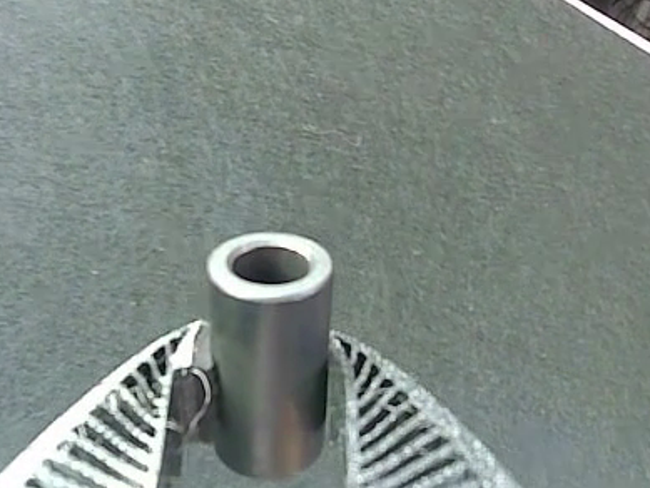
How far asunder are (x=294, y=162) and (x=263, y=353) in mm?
170

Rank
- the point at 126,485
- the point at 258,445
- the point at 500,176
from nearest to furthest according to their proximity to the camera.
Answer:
the point at 126,485
the point at 258,445
the point at 500,176

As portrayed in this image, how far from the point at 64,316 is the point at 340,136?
12.5 cm

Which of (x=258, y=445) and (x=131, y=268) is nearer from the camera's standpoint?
(x=258, y=445)

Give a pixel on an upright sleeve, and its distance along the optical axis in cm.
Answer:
(269,335), 10.4 cm

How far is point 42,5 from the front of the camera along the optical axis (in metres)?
0.276

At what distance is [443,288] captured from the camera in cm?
25.8

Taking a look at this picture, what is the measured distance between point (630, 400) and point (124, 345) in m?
0.167

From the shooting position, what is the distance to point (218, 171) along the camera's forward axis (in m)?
0.257

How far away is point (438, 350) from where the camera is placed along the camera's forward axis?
24.3 cm

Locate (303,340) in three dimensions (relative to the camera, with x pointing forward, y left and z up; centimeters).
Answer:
(10.6, 0.3, -1.4)

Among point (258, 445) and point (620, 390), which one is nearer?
point (258, 445)

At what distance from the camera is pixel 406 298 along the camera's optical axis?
0.251 metres

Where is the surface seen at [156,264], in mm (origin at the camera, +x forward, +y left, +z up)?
(229, 51, -6)

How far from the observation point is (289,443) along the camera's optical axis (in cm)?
11.8

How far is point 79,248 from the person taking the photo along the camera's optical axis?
22.4 cm

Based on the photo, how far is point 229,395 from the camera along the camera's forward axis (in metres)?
0.113

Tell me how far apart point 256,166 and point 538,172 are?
120 millimetres
